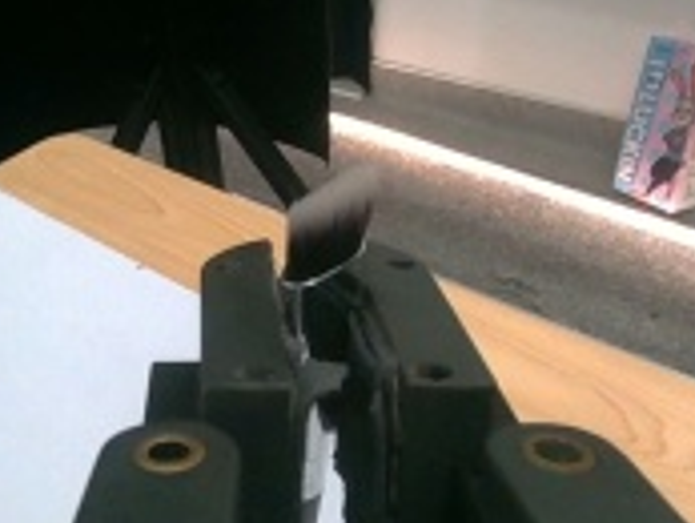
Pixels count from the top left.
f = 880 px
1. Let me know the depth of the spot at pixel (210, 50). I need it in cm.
155.5
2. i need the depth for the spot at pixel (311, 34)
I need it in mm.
1479
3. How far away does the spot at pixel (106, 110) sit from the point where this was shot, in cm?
154.9
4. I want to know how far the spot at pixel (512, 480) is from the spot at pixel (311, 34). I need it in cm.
146.7
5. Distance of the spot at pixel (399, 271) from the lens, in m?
0.101
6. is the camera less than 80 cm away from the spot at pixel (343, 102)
no
